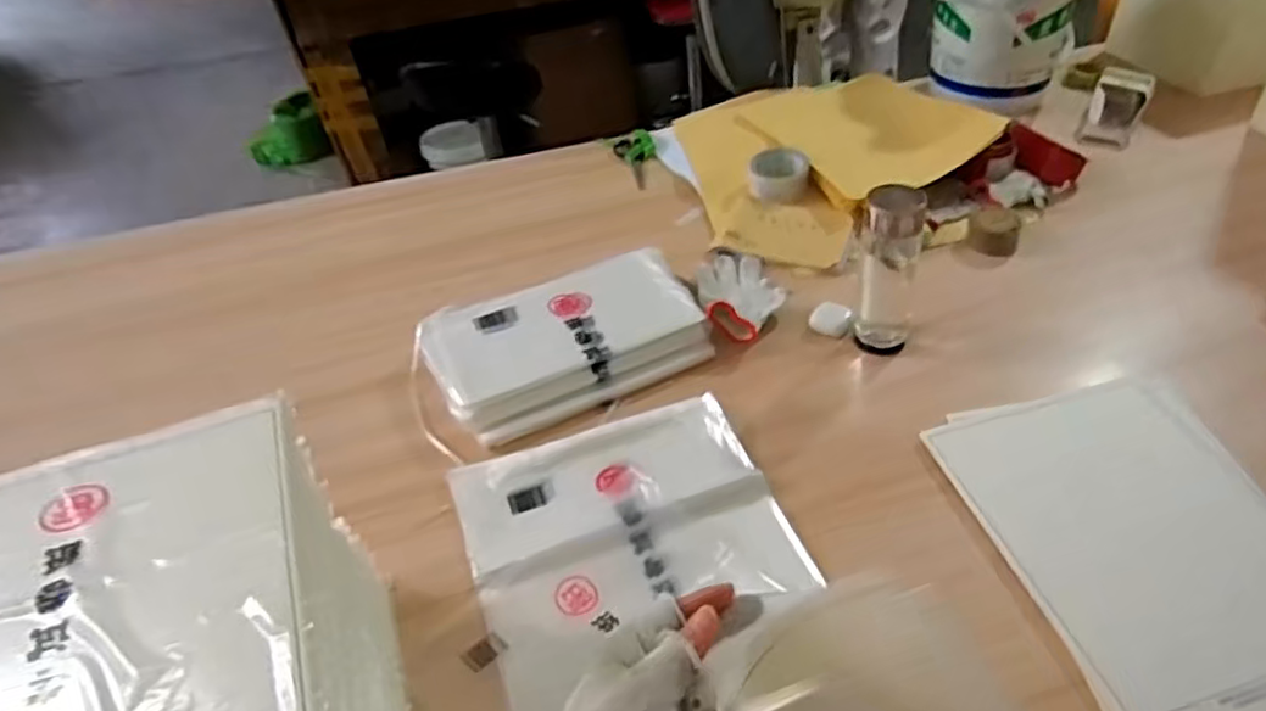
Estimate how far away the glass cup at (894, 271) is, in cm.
88.7
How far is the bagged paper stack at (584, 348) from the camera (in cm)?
92.6
